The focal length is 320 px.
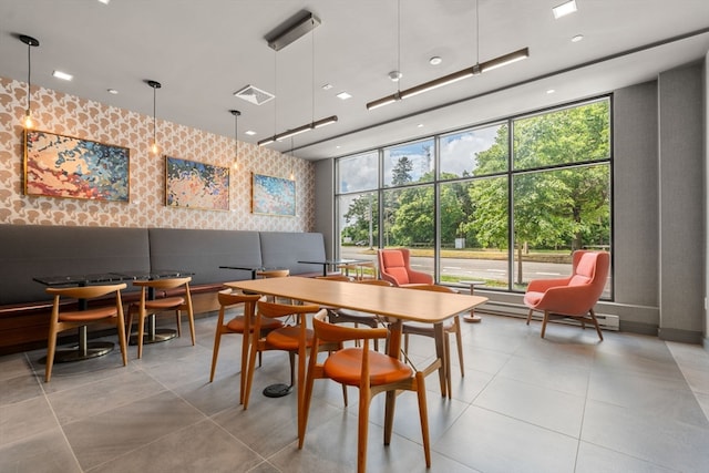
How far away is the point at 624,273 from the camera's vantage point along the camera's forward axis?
177 inches

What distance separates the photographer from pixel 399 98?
11.3 ft

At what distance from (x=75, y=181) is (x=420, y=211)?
5834 millimetres

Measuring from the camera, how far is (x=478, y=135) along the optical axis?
19.4 ft

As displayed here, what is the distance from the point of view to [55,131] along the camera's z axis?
14.6 ft

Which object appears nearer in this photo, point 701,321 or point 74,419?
point 74,419

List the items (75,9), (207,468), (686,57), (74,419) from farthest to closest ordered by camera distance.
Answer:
(686,57) > (75,9) > (74,419) > (207,468)

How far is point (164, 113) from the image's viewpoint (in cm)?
525

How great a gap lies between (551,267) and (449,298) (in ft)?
12.8

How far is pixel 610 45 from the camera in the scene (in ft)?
11.5

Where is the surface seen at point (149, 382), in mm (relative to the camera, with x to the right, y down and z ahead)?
(-1809, 1288, 2791)

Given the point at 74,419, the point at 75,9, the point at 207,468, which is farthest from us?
the point at 75,9

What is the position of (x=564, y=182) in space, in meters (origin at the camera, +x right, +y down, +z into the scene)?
(3.40, -0.88, 5.13)

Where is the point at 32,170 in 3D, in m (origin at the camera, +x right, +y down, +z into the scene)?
(-4.31, -0.89, 4.24)

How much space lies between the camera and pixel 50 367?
9.21ft

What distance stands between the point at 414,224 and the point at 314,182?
3.08 metres

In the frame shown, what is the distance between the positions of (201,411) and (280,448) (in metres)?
0.79

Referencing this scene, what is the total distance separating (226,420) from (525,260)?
5.10 m

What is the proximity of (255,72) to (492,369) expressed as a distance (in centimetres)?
438

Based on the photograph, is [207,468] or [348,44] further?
[348,44]

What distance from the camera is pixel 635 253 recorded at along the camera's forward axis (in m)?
4.42

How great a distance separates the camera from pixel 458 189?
6.17 m
